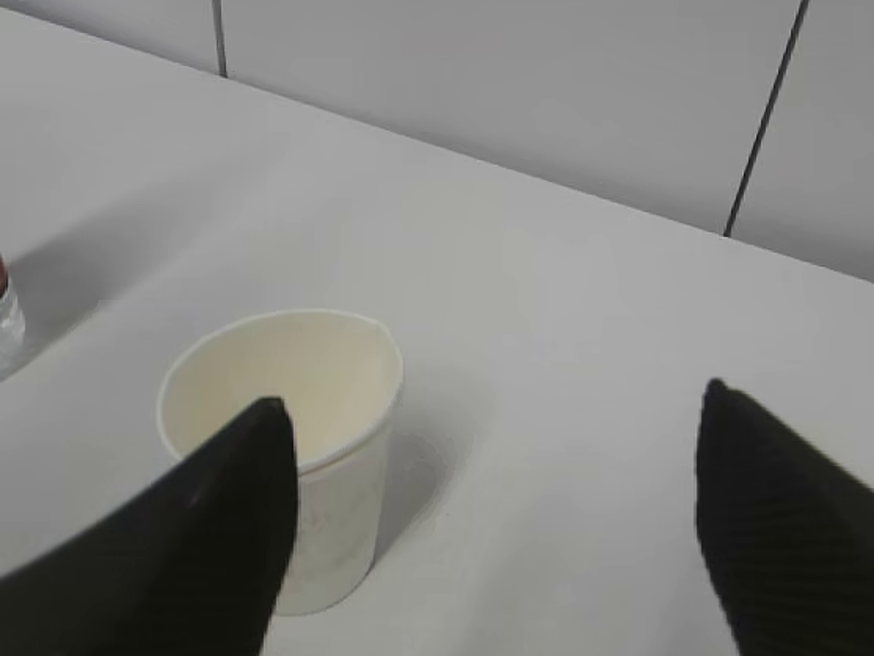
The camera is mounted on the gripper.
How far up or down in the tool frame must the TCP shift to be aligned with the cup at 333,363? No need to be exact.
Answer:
down: 7 cm
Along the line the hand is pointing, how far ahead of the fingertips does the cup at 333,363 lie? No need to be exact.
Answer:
14 cm
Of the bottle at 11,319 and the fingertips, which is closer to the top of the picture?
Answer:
the bottle at 11,319
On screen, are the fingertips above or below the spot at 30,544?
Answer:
above
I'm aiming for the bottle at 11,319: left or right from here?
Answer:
left
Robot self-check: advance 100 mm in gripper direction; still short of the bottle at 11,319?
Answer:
yes
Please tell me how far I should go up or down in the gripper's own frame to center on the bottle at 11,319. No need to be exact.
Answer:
down: 9 cm
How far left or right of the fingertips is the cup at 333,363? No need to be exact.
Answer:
left: 6 cm
